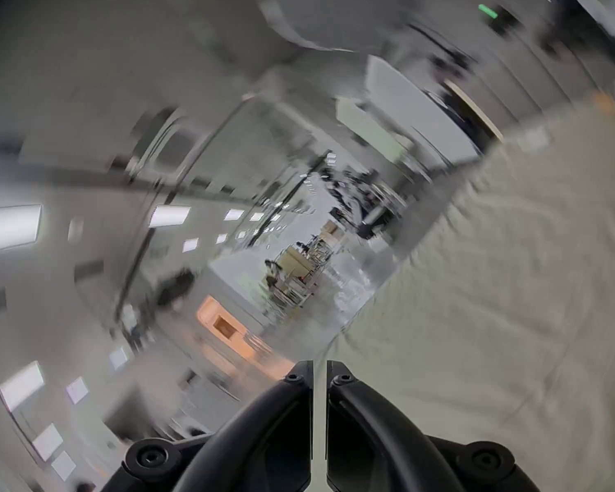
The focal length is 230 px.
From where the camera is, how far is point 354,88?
5794mm

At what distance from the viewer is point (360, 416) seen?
6.2 centimetres

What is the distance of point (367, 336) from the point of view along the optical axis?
0.733 meters

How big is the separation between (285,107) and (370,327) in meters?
6.521

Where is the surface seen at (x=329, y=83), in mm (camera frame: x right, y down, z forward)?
(572, -4794, 5805)

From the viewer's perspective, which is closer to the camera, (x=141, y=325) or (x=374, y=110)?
(x=374, y=110)

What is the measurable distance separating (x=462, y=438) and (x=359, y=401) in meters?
0.332

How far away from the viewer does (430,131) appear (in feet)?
8.778

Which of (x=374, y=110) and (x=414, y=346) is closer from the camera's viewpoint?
(x=414, y=346)

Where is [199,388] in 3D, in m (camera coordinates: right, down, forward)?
(-1.205, 1.532, 2.071)

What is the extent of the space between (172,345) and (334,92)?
364.22 inches

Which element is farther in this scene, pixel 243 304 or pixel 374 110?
pixel 243 304

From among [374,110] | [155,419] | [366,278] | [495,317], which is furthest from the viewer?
[155,419]

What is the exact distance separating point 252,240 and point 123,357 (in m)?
5.749

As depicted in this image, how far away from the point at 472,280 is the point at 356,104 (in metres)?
4.282

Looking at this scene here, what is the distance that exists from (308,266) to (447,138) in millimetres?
5468

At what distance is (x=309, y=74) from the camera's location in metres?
5.822

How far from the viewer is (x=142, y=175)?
271.5cm

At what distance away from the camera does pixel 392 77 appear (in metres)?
2.221

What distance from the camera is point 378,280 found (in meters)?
2.552

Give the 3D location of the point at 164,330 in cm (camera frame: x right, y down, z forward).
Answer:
(-475.5, 269.4, 644.5)

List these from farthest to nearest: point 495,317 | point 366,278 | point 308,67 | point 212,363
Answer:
point 212,363
point 308,67
point 366,278
point 495,317

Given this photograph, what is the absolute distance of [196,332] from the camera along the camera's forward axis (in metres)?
7.052
